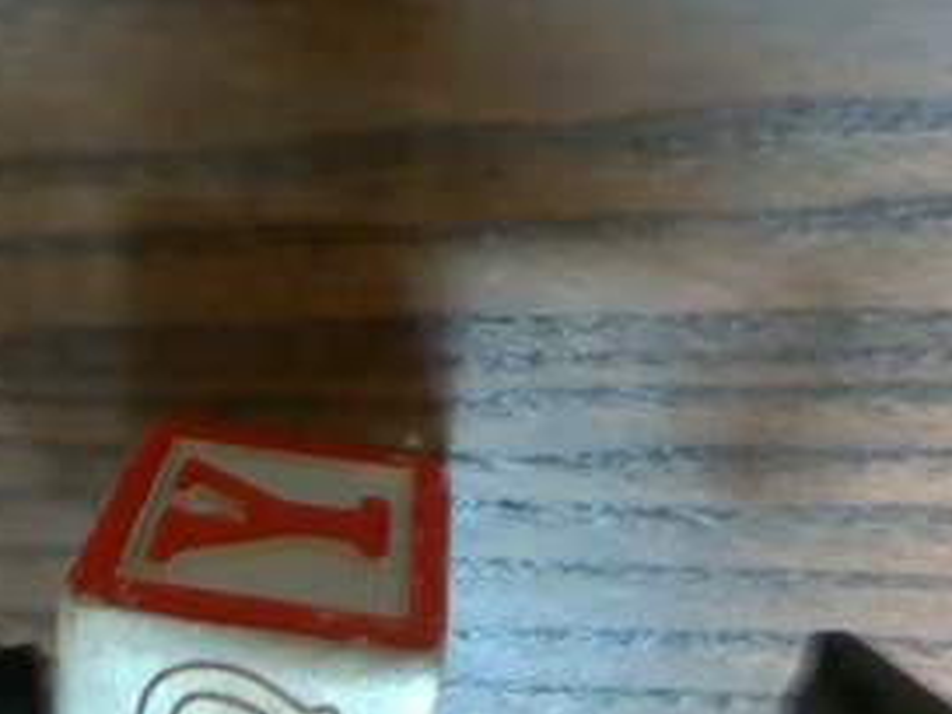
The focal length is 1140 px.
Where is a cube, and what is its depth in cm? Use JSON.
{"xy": [253, 607], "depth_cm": 8.5}
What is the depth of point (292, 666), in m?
0.085
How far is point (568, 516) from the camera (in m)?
0.113
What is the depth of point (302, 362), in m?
0.109
